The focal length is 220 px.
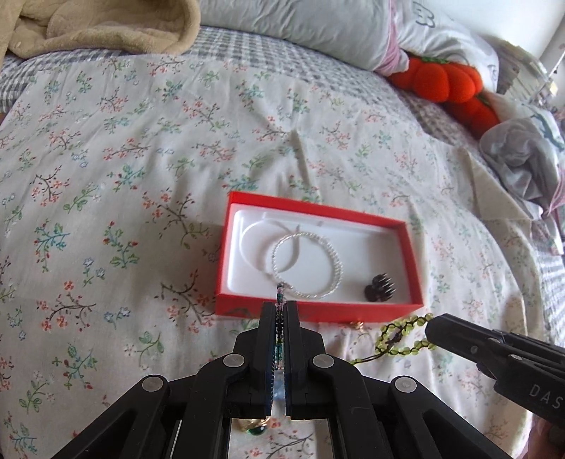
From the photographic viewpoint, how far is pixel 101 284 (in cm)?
18.7

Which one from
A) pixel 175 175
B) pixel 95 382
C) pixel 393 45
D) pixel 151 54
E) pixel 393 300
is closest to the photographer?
pixel 95 382

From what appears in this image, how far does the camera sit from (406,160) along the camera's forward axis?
1.496ft

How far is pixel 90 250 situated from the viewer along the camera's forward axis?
0.646 ft

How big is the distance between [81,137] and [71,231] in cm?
16.1

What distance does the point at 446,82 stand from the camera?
1.909ft

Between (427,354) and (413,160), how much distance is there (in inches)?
14.64

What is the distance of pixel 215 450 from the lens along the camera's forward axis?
4.4 centimetres

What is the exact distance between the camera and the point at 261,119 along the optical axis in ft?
1.242

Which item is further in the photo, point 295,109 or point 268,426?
point 295,109

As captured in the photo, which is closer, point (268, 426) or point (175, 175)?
point (268, 426)

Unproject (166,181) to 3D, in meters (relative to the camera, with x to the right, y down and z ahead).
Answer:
(-0.130, -0.063, 0.263)

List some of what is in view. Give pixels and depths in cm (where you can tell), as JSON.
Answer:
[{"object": "thin green-and-purple bead bracelet", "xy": [280, 300]}, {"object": "clear bead bracelet", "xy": [305, 262]}, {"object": "green bead bracelet", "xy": [397, 337]}, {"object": "red box", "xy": [318, 311], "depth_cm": 20.3}, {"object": "green stone", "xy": [256, 430], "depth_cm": 16.3}]

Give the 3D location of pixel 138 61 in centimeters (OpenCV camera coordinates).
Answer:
(-24.5, -29.8, 31.3)

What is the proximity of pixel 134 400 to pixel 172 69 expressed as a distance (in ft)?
1.488

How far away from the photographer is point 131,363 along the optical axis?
0.167 metres

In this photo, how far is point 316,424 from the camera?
18.5 cm

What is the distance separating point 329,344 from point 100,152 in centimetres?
34.3
